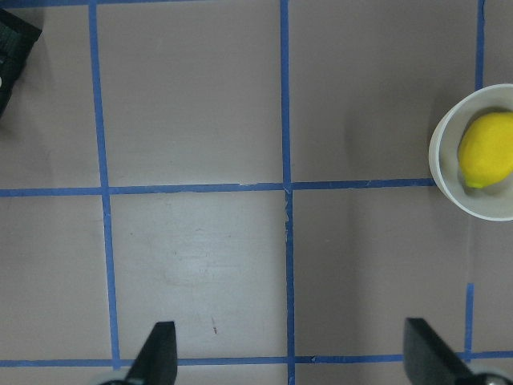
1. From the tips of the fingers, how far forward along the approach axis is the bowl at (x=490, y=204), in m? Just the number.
0.301
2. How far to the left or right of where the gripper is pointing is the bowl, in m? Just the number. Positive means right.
0.270
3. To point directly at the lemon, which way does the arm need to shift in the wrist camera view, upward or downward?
up
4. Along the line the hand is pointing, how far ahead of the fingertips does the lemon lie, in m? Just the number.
0.276
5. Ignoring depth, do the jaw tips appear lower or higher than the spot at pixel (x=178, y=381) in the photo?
higher
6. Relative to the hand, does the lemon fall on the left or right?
right
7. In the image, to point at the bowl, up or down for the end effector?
up
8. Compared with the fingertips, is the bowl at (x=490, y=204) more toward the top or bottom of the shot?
top
